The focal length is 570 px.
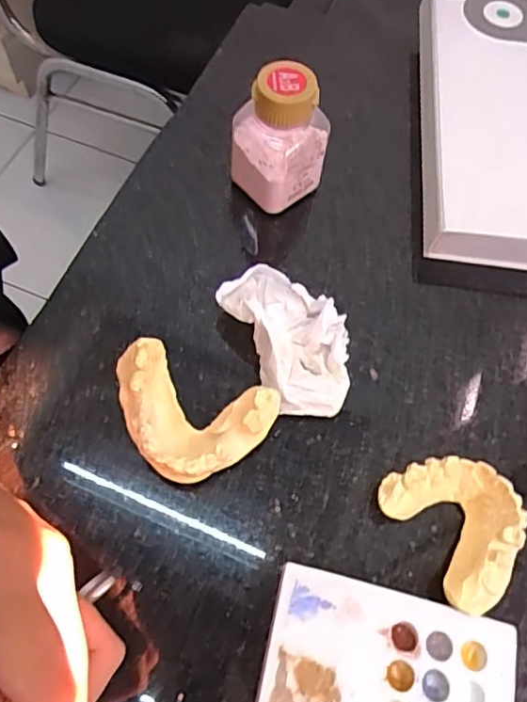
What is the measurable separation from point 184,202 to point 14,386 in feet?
0.45

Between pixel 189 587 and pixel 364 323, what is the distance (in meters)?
0.15

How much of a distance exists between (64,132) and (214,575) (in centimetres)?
131.2

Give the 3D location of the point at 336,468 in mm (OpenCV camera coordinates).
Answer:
(33, 54, 267)

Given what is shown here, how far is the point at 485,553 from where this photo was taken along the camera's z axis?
240 mm

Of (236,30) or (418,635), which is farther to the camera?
(236,30)

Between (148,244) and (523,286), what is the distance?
0.21 m

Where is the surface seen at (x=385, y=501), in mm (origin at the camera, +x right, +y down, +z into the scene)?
(53, 65, 252)

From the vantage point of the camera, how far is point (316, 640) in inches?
8.90

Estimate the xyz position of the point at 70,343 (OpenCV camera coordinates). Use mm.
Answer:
(-98, -4, 284)

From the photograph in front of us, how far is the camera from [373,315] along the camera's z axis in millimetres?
301

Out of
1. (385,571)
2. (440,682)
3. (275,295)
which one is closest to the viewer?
(440,682)

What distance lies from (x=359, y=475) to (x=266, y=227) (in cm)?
14.8

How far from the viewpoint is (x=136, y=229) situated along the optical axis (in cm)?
31.1

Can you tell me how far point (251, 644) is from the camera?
23.3 centimetres

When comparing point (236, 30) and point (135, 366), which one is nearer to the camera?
point (135, 366)

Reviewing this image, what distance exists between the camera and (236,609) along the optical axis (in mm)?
237

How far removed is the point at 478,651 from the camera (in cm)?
23.0

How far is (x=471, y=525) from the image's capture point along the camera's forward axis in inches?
10.07

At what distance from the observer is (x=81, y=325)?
289mm

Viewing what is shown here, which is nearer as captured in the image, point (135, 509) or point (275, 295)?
point (135, 509)

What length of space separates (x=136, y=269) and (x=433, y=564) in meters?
0.20

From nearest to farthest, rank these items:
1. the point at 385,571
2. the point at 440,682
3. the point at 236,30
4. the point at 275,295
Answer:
1. the point at 440,682
2. the point at 385,571
3. the point at 275,295
4. the point at 236,30
